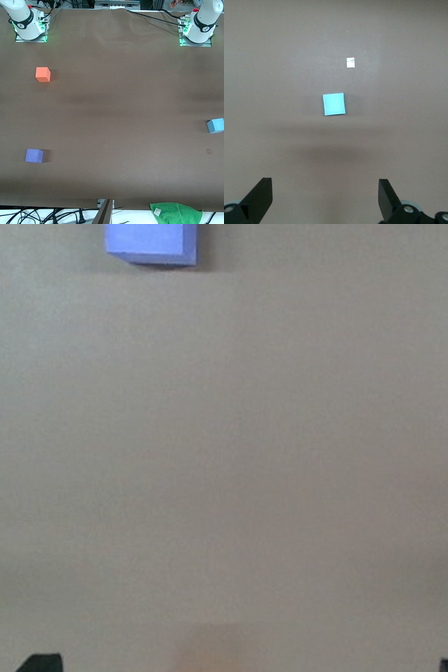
Question: Range to the point at (51, 552)? Reply in plain English.
Answer: The camera is 0.608 m from the point at (51, 552).

Question: Report the depth value at the point at (345, 659). Reply in plain English.
Answer: Around 0.589 m.

Question: Say how far the point at (27, 549) is from the point at (239, 238). Reply in plain English.
Answer: About 0.340 m apart.

Question: distance from camera to the point at (239, 238)? Reply in plain English.
Answer: It's about 0.543 m away.

Question: Camera-to-point at (25, 498) range? Reply in plain English.
Answer: Roughly 0.603 m from the viewpoint.

Question: distance from camera to the point at (175, 572)? Reply in plain English.
Answer: 0.596 m from the camera.

Question: what is distance between the point at (51, 552) and the point at (25, 498)
Reply in plain English.
Answer: Somewhere around 0.055 m.

